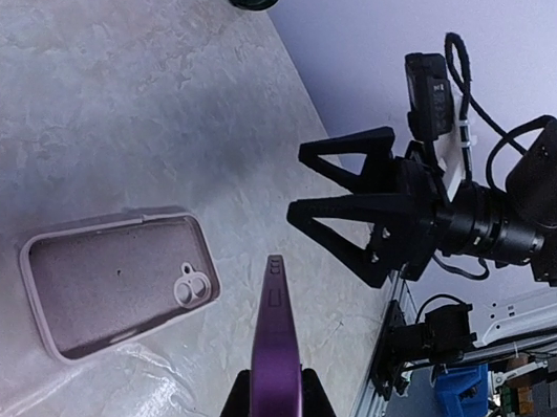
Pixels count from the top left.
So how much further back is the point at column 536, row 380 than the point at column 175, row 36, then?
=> 32.8 inches
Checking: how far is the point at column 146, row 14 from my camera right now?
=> 12.7 inches
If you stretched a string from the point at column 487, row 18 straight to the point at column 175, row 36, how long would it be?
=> 20.0 inches
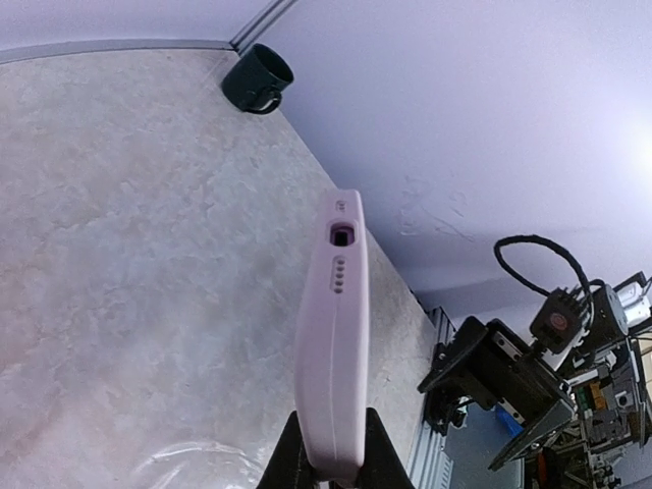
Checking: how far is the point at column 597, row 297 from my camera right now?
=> 11.0 inches
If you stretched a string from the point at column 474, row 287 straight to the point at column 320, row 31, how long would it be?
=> 24.8 inches
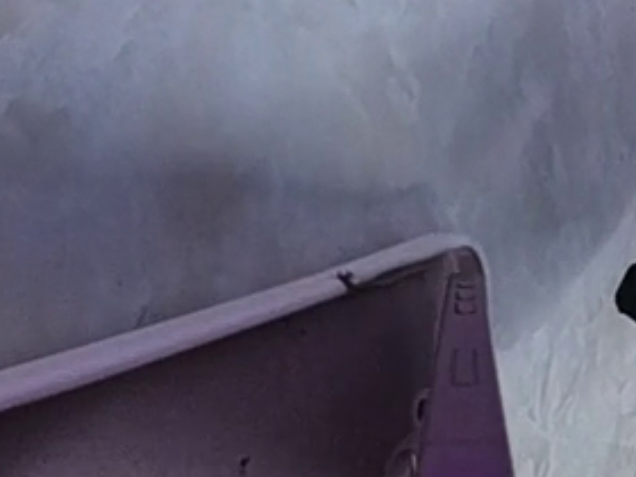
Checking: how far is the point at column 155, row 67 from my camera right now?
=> 5.7 inches
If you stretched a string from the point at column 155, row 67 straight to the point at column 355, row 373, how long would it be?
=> 3.3 inches
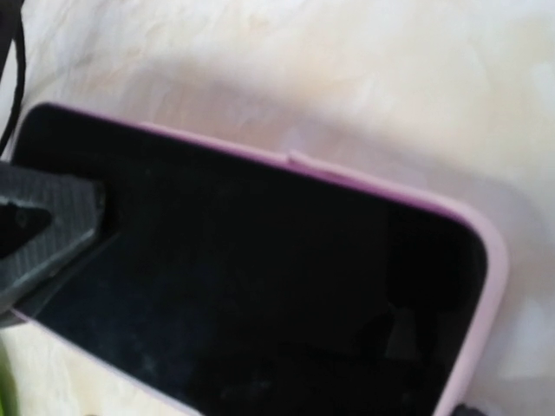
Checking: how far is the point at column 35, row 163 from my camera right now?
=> 5.1 inches
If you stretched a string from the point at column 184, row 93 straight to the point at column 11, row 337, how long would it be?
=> 8.0 inches
